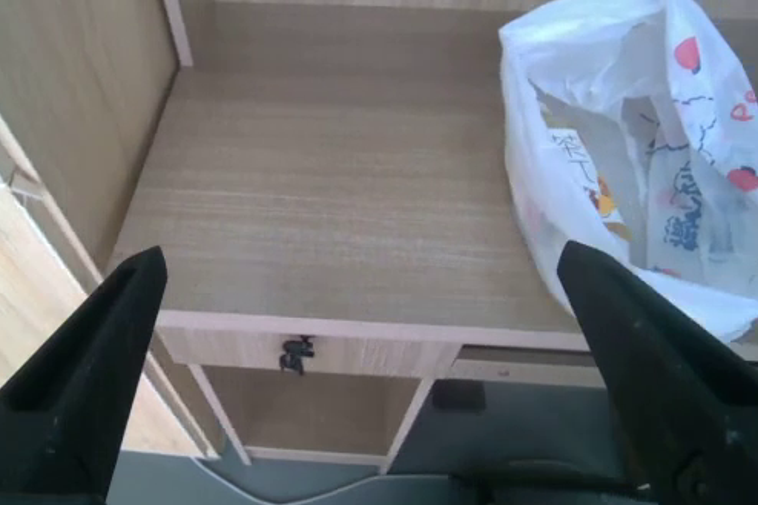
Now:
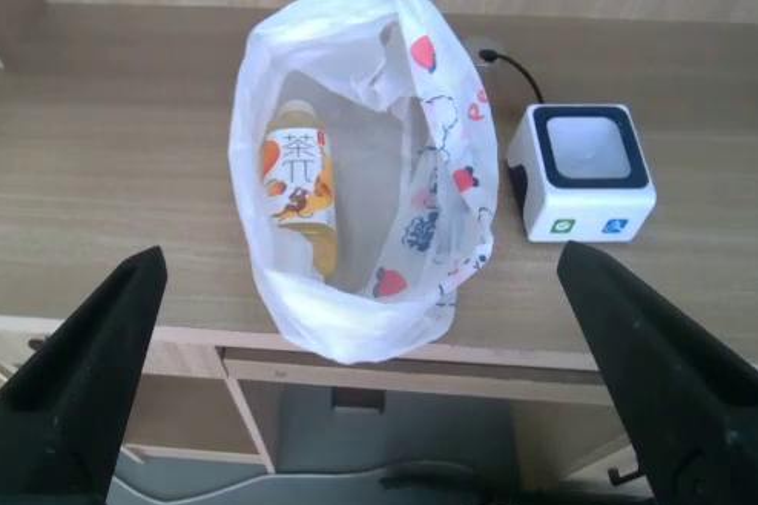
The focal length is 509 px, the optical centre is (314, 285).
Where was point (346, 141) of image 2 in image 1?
hidden
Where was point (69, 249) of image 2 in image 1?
[327, 249]
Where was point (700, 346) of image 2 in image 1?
on the gripper
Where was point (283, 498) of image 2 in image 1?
[396, 499]
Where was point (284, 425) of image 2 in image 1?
hidden
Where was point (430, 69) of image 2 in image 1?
[694, 70]
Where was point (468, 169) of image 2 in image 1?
[747, 169]
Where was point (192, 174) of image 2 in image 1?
[424, 173]
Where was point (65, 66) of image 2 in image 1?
[255, 65]
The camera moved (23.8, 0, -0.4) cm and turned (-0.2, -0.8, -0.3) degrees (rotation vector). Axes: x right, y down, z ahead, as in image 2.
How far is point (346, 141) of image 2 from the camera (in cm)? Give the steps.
In image 1: hidden, so can't triangulate
Estimated depth ≈ 52.2 cm
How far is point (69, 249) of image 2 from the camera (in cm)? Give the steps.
In image 1: (327, 249)
Lens distortion: small
Corrected for the turn = (327, 249) rotated by (0.2, 0.8, 0.3) degrees = (334, 247)
Parallax in x = 334 - 69 = 265 px
Pixels from centre = 334 - 314 = 20 px
Depth = (focal length × move right - pixels from centre × move ahead) / parallax = (509 × 23.8 - 20 × (-0.4)) / 265 = (12114.2 - (-8)) / 265 = 12122.2 / 265 = 45.7 cm
